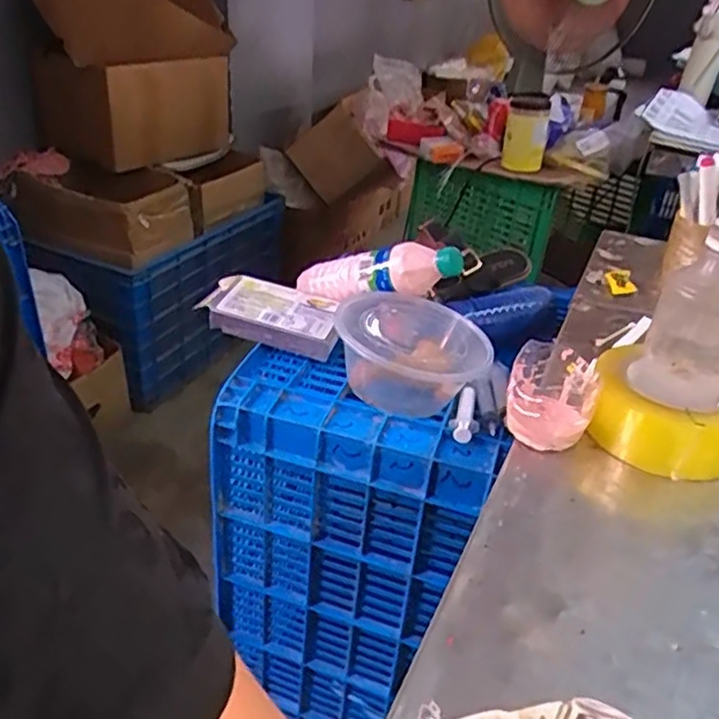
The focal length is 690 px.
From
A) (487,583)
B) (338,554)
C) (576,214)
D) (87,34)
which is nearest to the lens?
(487,583)

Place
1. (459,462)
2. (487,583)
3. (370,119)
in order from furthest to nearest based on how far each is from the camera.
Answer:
1. (370,119)
2. (459,462)
3. (487,583)

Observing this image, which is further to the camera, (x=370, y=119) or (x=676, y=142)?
(x=370, y=119)

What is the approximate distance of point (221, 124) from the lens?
2056 millimetres

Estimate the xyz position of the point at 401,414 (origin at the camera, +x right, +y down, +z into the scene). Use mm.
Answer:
(45, 59, 739)

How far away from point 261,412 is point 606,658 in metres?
0.440

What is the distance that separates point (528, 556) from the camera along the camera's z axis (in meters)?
0.437

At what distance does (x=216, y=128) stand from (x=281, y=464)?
5.098 ft

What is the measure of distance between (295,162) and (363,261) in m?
1.695

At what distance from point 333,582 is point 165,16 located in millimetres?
1476

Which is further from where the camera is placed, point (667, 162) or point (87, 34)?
point (87, 34)

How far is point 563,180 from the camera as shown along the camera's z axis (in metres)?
1.511

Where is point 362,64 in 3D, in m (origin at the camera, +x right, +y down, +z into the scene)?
(0.010, -1.060, 2.486)

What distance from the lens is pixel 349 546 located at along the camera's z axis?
30.71 inches

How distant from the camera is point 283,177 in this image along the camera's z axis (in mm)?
2228

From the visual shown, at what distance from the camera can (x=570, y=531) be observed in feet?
1.507

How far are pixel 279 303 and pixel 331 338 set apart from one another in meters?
0.090

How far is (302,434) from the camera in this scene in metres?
0.724

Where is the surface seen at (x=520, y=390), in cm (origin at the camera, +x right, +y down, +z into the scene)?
(12.4, 2.3, 53.1)

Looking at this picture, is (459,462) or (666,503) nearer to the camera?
(666,503)

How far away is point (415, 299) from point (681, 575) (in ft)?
1.555

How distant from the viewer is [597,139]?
1445 mm

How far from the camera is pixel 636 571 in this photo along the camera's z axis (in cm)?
42.9
